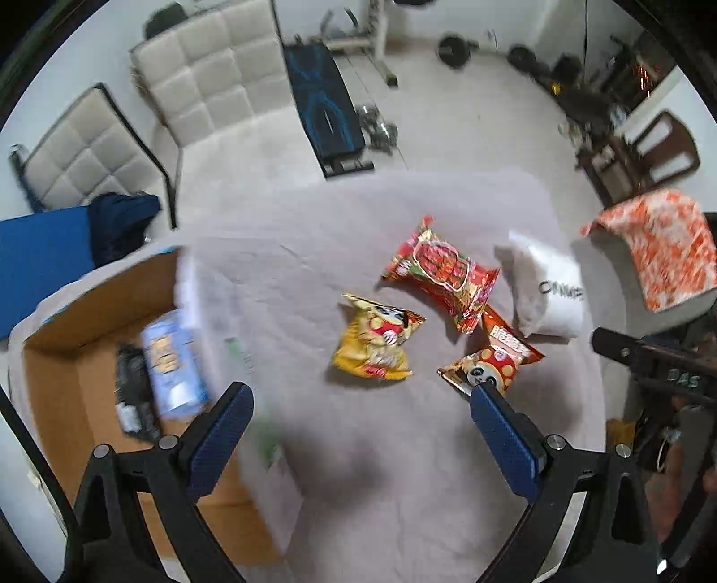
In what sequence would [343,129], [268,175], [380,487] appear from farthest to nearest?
[343,129]
[268,175]
[380,487]

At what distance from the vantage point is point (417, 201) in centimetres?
34.3

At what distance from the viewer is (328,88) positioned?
3.486 ft

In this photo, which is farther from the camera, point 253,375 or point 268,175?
point 268,175

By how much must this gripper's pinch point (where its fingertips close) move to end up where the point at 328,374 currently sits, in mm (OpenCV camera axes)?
(-38, 43, 175)

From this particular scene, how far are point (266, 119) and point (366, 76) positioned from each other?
1.124m

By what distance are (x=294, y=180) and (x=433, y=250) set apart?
503 mm

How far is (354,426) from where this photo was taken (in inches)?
11.64

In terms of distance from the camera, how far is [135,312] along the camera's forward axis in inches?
9.13

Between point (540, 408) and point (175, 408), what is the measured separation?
1.451 feet

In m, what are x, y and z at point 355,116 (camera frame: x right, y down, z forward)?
(-0.029, -0.874, 1.054)

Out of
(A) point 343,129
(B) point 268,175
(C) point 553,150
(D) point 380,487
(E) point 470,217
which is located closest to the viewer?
(D) point 380,487

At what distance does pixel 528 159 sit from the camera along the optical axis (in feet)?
4.082

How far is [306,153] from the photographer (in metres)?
0.665

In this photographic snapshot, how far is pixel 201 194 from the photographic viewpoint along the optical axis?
0.633 meters

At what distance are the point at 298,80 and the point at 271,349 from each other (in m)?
1.482

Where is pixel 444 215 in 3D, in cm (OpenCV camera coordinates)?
(11.1, -12.0, 34.3)

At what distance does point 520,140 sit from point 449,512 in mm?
1856

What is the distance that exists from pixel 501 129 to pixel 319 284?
1.698 meters

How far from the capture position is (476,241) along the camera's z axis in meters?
0.340

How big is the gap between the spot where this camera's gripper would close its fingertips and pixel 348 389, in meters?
0.184

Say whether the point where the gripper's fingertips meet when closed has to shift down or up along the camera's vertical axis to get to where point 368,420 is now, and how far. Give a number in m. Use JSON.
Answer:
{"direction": "down", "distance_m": 0.098}

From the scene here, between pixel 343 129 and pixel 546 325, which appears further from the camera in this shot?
pixel 343 129

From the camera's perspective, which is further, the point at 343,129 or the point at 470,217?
the point at 343,129

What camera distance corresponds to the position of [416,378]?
30.8cm

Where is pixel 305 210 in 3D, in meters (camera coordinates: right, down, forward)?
(-0.071, -0.122, 0.332)

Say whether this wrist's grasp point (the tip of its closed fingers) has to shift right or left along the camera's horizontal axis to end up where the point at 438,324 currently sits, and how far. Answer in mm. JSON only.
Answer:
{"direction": "right", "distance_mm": 92}
